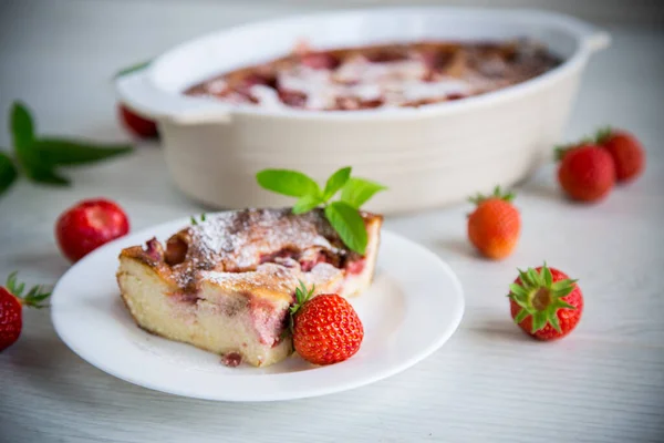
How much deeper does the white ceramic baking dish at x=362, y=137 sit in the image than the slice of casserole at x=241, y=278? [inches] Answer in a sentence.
The white ceramic baking dish at x=362, y=137 is 4.5 inches farther back.
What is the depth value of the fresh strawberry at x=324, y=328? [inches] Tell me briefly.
Looks like 22.1 inches.
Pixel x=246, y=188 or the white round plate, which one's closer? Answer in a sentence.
That would be the white round plate.
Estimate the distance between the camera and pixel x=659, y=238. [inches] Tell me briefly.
Looks like 28.9 inches.
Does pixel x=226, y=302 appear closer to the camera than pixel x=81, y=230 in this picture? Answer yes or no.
yes
